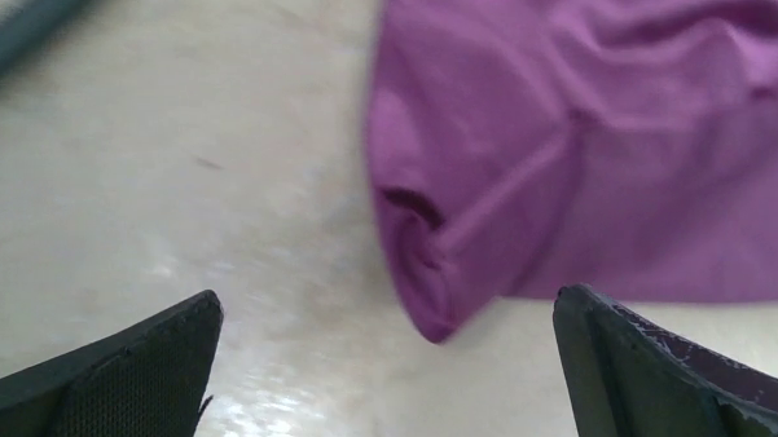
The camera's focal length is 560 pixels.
Input: I need the approach-axis distance from the fingertips to the cloth @ (620, 148). Tell me briefly.
Output: 15.3 centimetres along the approach axis.
Input: which way to nudge the arm for the cloth @ (620, 148), left or right
Tell me briefly.
Output: Hmm, right.
